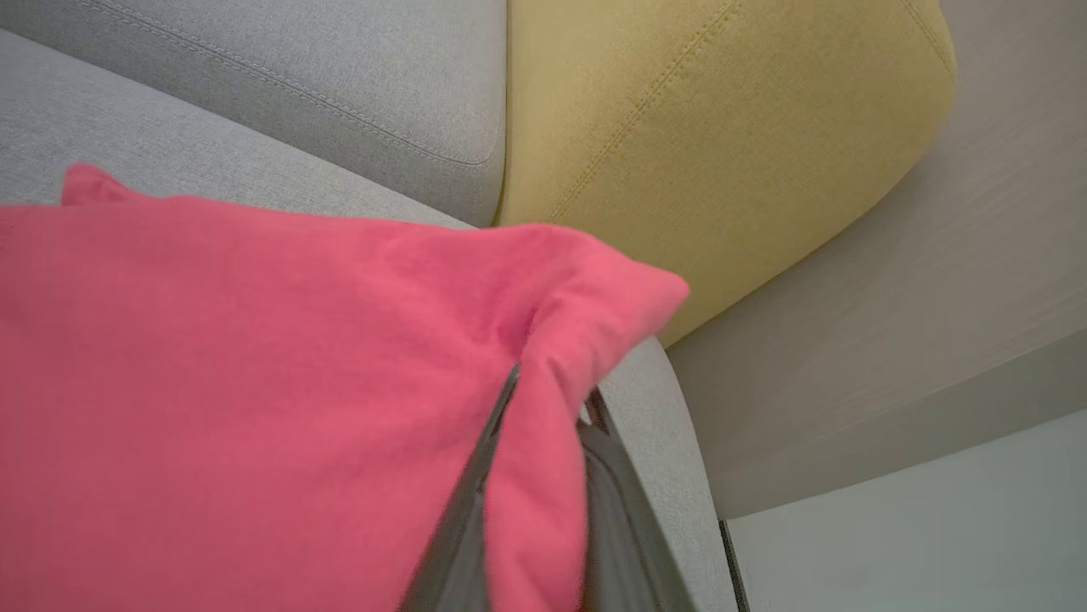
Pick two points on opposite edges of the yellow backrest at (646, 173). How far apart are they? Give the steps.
True size ≈ 39.8 cm
Endpoints: (507, 173), (905, 173)
Apparent size = 905 − 507 = 398 px
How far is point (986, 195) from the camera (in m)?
0.37
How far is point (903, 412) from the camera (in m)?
0.39
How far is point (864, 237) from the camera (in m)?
0.44
